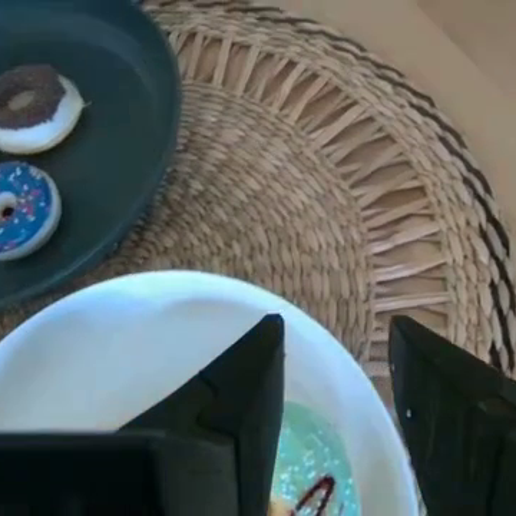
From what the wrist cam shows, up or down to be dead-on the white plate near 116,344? Down.
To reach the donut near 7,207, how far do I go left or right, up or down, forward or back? Left 15.4 cm / up 0.0 cm / forward 12.3 cm.
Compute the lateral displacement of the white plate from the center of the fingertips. Left 9.3 cm.
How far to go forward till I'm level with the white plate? 8.3 cm.
